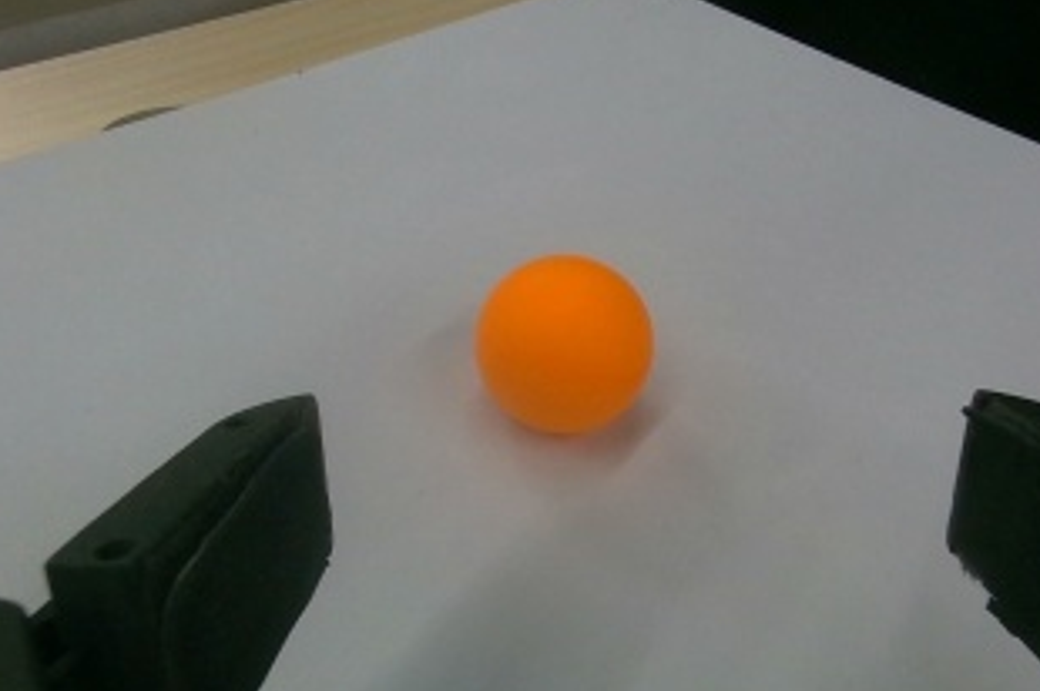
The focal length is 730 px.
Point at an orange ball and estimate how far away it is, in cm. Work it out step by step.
Pixel: (565, 343)
Edge pixels: (474, 345), (652, 345)
Size in the image = 652 - 474 = 178 px
Actual size: about 3.8 cm
Depth = focal length * actual size / size in the image = 730 * 3.8 / 178 = 15.6 cm
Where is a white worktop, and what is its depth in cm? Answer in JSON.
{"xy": [793, 166], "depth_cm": 26.9}
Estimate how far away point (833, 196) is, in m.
0.258
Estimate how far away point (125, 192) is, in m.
0.215
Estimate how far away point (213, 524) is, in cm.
6.8
